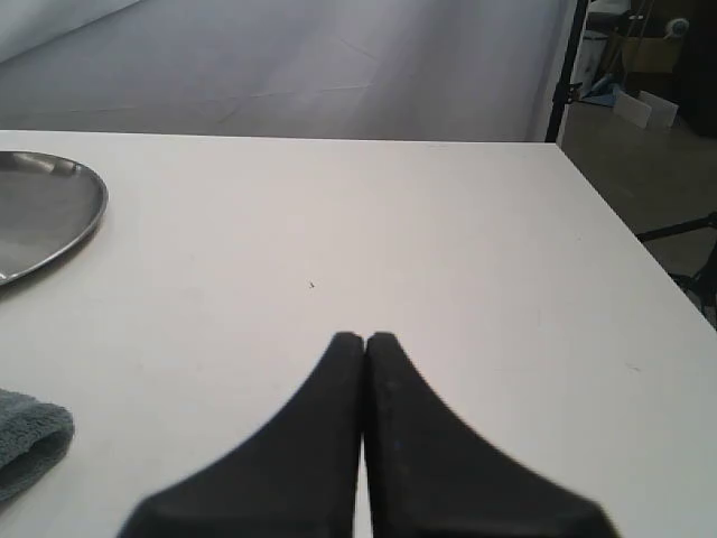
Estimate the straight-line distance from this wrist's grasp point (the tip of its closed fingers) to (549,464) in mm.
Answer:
238

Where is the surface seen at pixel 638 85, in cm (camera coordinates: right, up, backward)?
(156.9, 90.2, -312.1)

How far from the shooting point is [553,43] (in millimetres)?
1106

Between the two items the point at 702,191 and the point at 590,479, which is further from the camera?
the point at 702,191

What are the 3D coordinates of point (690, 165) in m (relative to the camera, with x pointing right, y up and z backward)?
(1.416, 0.347, -2.372)

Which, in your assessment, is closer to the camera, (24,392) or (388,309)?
(24,392)

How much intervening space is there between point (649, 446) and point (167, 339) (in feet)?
1.022

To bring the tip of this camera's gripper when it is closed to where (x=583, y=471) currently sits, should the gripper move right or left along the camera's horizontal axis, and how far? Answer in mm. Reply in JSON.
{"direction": "right", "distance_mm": 124}

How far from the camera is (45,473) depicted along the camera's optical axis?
29.3 centimetres

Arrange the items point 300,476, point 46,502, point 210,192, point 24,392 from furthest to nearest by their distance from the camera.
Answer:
1. point 210,192
2. point 24,392
3. point 46,502
4. point 300,476

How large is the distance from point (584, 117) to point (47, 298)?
287.2 centimetres

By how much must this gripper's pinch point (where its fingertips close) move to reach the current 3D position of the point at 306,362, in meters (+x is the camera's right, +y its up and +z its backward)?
(-0.036, -0.044, -0.250)

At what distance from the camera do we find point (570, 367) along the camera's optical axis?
1.243 ft

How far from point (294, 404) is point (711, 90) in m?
3.197

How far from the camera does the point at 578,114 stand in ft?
9.374

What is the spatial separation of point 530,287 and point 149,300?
29.9cm

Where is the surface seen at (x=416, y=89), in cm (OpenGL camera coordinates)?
(12.4, 33.5, -117.5)

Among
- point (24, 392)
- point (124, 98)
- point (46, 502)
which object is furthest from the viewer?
point (124, 98)

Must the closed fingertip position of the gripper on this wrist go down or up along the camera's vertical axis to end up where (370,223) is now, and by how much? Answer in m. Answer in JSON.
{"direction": "up", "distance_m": 0.056}

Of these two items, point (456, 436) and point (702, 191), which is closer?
point (456, 436)

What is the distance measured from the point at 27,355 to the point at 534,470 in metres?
0.322

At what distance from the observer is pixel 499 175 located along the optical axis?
24.71 inches

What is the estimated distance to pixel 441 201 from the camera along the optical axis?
1.872 ft

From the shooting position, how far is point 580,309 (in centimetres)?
43.0

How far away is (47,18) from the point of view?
3.431ft

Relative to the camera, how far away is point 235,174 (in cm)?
60.1

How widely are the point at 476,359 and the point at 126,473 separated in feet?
0.739
